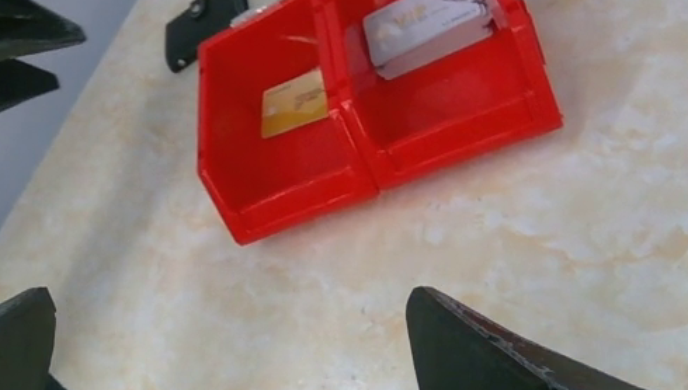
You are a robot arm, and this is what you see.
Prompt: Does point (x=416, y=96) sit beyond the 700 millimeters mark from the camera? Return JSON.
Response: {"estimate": false}

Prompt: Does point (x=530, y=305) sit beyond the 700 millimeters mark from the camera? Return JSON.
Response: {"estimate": false}

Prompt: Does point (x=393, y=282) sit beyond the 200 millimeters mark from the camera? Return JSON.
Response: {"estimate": true}

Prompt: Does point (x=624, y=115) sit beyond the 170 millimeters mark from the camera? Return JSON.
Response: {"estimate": true}

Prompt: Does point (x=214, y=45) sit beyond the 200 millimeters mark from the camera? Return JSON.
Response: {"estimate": true}

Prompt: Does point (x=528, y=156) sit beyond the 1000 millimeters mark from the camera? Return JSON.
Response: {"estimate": false}

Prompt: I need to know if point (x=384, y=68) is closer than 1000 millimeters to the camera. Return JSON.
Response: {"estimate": true}

